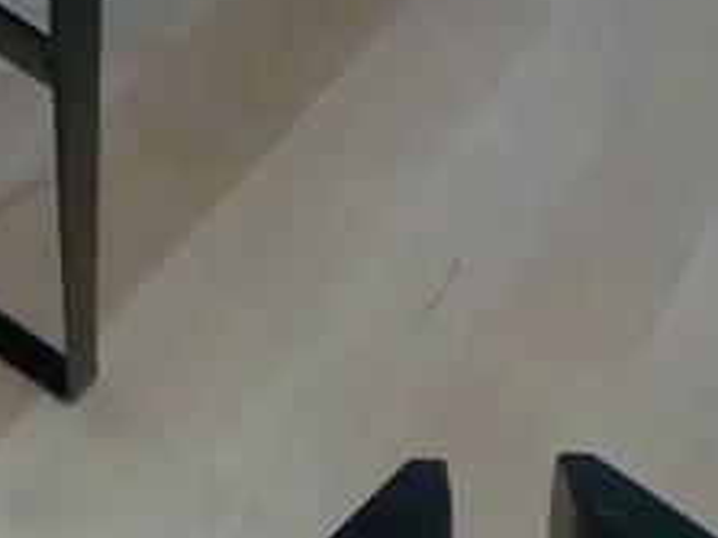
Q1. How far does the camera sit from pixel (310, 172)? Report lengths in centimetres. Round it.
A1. 35cm

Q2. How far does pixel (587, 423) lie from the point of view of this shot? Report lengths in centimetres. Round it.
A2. 33cm

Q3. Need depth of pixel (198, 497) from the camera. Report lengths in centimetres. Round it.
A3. 29cm

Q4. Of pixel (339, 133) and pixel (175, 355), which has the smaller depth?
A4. pixel (175, 355)

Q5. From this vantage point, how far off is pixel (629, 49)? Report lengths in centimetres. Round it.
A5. 42cm

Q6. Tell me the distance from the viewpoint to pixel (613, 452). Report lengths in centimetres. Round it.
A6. 32cm

